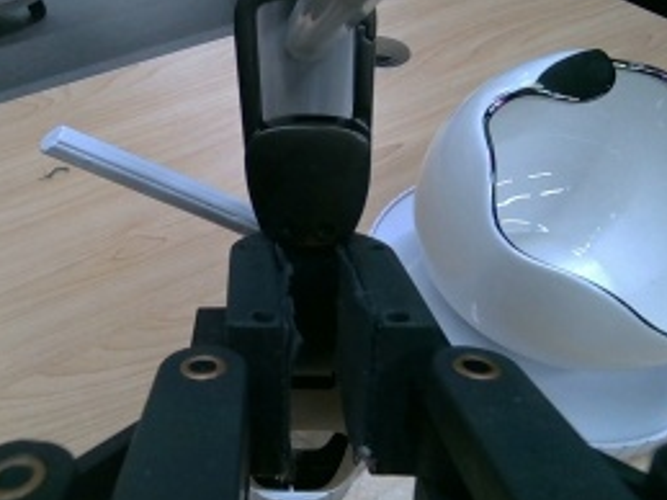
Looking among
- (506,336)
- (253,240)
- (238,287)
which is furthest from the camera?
(506,336)

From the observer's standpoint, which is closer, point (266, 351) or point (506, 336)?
point (266, 351)

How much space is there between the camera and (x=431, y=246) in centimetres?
24.2

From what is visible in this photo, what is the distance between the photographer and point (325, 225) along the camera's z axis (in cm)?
11.1

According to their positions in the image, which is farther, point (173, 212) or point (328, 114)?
point (173, 212)

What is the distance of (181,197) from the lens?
0.340 feet

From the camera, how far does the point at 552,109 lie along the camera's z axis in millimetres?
273

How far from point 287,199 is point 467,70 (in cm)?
38.5

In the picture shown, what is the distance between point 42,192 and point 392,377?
31.0cm

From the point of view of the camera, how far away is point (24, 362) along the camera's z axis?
0.25 metres

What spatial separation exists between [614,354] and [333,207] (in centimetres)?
15.2

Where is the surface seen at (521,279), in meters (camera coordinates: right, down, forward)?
(0.064, 0.010, 0.206)

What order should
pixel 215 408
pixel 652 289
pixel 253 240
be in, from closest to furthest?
pixel 215 408
pixel 253 240
pixel 652 289

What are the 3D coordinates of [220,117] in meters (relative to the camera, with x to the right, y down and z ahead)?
(-0.081, -0.094, 0.388)

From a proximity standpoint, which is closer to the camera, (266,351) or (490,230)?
(266,351)

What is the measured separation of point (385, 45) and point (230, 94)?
0.14 meters

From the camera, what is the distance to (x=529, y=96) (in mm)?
223

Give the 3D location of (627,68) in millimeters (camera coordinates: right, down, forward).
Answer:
(123, -77, 256)

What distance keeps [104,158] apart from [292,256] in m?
0.04

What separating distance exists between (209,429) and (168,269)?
0.805 feet

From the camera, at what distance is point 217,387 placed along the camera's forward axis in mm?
67

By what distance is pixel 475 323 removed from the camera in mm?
240

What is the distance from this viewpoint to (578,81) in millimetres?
227
